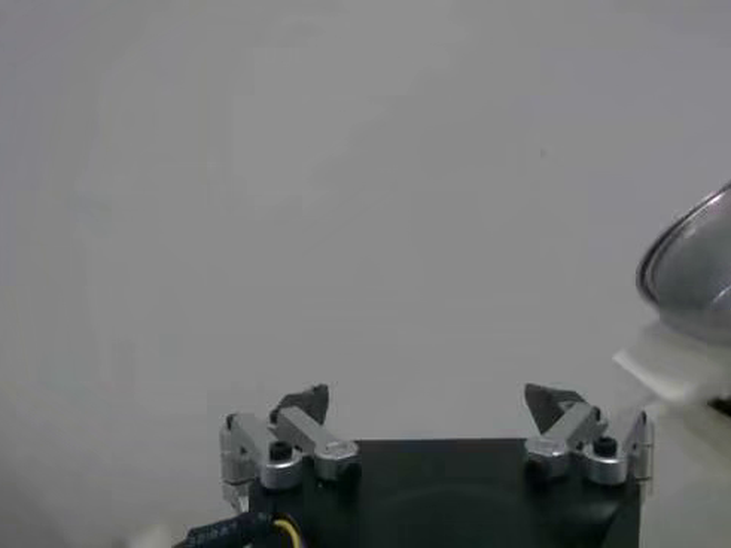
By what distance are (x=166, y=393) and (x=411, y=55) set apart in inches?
19.94

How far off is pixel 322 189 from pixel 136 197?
224 millimetres

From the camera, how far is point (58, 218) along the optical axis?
617 mm

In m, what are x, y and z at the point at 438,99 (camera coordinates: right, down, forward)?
(0.084, -0.198, 0.551)

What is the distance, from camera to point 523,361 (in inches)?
22.91

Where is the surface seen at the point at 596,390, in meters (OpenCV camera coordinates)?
(0.284, 0.143, 0.577)

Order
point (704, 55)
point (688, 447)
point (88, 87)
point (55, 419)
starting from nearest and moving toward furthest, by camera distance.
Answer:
1. point (688, 447)
2. point (704, 55)
3. point (88, 87)
4. point (55, 419)

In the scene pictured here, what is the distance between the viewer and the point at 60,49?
0.591 metres

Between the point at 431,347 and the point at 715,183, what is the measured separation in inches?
14.89

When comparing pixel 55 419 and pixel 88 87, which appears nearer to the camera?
pixel 88 87

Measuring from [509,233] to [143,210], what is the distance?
437 mm

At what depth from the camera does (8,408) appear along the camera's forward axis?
659 mm

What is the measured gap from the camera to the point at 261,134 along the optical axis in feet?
1.897

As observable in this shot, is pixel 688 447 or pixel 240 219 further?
pixel 240 219

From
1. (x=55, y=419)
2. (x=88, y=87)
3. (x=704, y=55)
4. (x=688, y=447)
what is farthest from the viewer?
(x=55, y=419)

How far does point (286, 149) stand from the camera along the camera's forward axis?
578 mm

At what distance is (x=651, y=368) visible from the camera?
0.276 m

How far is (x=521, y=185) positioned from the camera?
553 mm

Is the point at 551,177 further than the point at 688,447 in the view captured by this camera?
Yes

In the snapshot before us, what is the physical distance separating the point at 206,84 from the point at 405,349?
15.26 inches

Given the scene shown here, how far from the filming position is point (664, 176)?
1.751 feet

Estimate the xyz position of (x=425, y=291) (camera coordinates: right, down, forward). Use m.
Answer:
(0.072, 0.021, 0.583)

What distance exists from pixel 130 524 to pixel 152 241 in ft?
1.241
